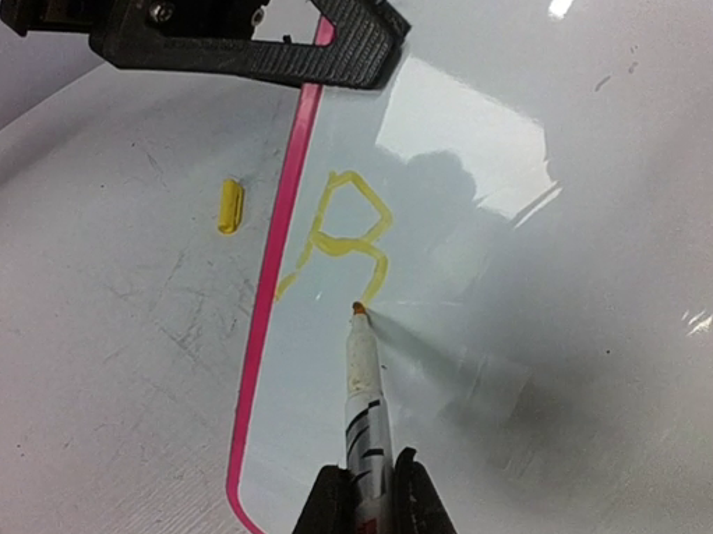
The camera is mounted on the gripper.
The picture puts the spot at (576, 62) at a depth of 94 mm.
The picture puts the marker @ (366, 410) at a depth of 104 mm.
The picture puts the board @ (603, 187) at a depth of 100 mm.
The picture puts the spot at (394, 18) at a depth of 109 mm.
